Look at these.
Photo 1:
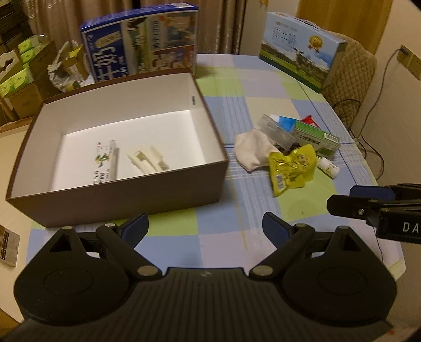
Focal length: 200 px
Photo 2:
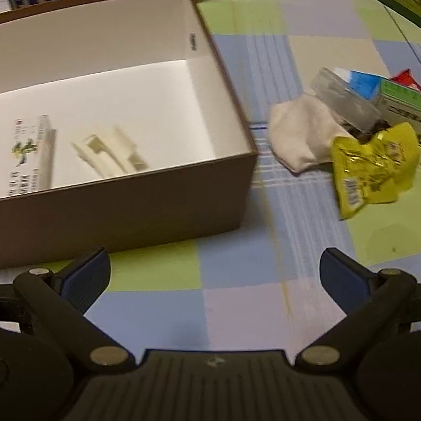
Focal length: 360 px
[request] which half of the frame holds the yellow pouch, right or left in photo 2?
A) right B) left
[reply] A
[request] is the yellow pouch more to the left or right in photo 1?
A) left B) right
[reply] B
